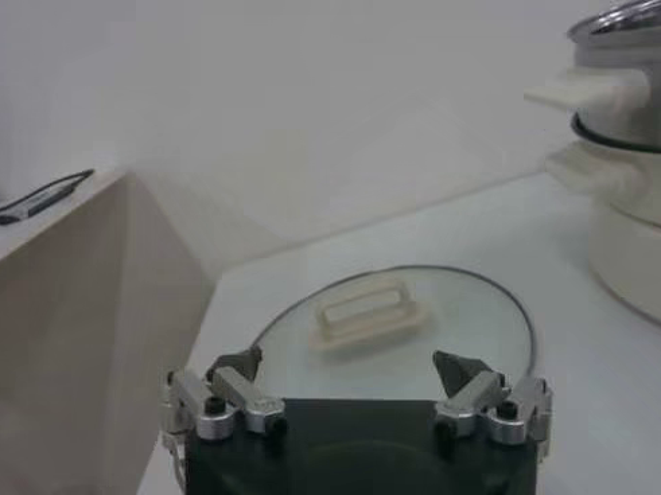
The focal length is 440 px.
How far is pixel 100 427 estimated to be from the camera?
83.5 cm

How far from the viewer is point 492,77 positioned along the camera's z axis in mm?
598

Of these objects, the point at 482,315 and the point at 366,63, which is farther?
the point at 366,63

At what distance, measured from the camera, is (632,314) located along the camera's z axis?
358mm

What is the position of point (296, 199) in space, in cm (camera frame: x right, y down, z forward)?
(-5.0, -7.1, 66.3)

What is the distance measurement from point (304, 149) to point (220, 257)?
218mm

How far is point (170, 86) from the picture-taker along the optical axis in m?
0.589

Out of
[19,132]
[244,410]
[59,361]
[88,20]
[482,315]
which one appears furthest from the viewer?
[59,361]

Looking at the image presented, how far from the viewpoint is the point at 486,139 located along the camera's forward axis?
63.4cm

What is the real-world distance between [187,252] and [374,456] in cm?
61.2

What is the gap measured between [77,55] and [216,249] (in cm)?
31.7

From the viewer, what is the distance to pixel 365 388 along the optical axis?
37.6 centimetres

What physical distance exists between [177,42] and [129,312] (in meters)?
0.430

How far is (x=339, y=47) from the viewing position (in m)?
0.576

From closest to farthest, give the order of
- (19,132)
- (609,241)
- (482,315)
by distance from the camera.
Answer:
(609,241) → (482,315) → (19,132)

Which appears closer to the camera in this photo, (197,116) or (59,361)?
(197,116)

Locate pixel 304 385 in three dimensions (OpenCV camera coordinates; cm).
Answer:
(-2.3, 12.5, 40.2)

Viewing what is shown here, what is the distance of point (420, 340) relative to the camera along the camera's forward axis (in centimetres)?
40.8

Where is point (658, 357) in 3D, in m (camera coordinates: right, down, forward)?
(0.237, 0.079, 0.315)

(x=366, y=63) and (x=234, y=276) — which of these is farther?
(x=234, y=276)

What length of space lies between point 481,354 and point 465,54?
0.409m

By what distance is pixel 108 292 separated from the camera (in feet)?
2.353

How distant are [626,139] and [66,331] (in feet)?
2.680
